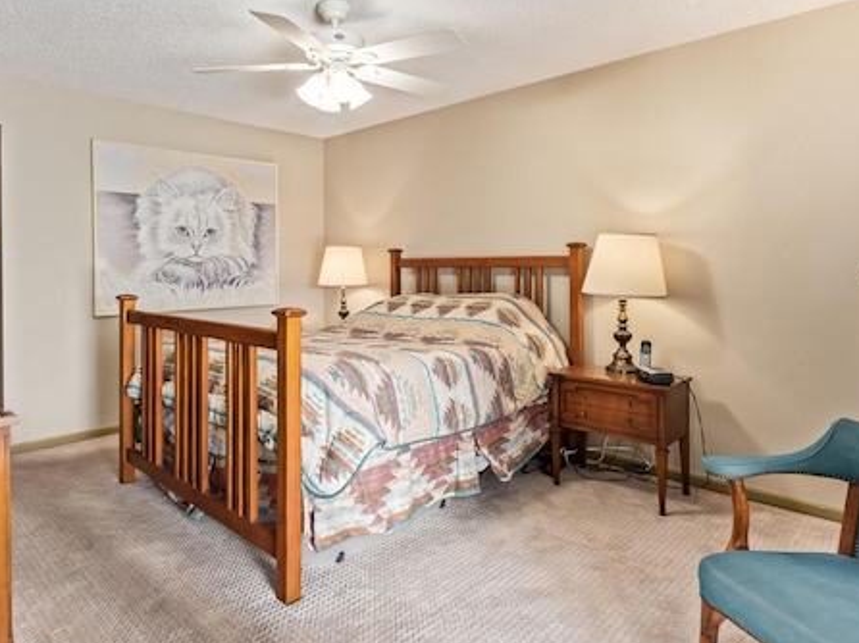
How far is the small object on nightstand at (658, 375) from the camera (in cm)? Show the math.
Edges: (636, 374), (675, 378)
Real size ~ 19.1 cm
Size in pixels = sqrt((675 - 636)**2 + (378 - 374)**2) = 39 px
Focal length ~ 580 px
Distance = focal length * real size / size in pixels = 580 * 19.1 / 39 = 284.1 cm
